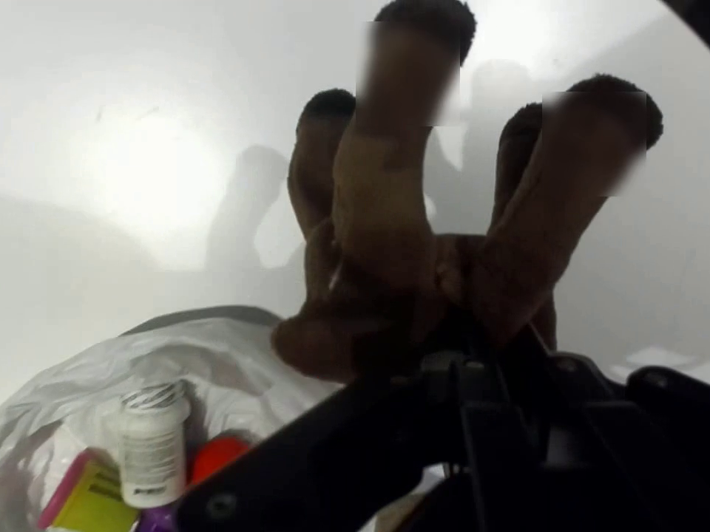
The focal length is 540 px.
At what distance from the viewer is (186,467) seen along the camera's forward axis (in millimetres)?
381

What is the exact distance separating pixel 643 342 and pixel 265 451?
1.311ft

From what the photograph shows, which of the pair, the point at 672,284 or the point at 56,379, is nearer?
the point at 56,379

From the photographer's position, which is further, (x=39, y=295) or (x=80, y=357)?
(x=39, y=295)

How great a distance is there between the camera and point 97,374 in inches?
13.67

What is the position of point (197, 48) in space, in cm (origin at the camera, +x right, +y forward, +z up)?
(-10.1, 35.9, 14.0)

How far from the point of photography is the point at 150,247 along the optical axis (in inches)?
15.30

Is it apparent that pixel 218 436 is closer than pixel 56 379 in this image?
No

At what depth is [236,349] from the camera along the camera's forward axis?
356mm

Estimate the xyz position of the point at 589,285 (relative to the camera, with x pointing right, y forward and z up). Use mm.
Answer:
(178, 402, -15)

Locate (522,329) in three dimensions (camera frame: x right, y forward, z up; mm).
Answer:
(46, 147, -17)

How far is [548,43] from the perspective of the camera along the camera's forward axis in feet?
1.178

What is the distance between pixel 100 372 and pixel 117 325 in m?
0.060

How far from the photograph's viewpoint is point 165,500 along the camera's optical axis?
36.6cm

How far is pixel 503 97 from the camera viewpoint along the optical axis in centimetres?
36.8

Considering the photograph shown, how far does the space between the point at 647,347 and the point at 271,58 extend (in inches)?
13.93

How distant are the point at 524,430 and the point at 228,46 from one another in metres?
0.334

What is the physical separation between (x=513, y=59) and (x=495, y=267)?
27.0 cm

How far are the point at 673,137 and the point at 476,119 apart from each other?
144 millimetres

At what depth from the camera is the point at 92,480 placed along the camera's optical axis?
377mm

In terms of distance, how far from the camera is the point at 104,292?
395mm
